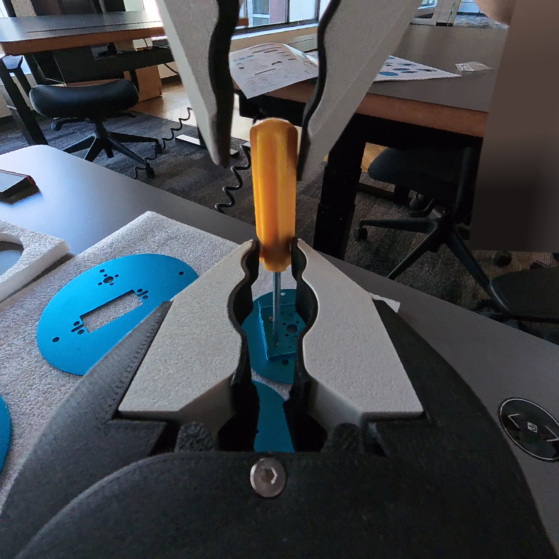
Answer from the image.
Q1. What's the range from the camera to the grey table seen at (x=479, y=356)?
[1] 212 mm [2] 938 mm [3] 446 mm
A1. 1

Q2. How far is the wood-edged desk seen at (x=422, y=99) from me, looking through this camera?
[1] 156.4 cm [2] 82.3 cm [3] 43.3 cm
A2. 3

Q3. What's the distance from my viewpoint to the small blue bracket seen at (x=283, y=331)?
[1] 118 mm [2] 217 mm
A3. 2

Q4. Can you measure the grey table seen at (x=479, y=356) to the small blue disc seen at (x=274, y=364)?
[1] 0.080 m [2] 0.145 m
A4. 2

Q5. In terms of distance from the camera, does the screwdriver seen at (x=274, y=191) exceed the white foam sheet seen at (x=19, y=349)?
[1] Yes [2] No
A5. 2

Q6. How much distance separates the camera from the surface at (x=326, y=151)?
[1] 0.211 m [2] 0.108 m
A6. 2

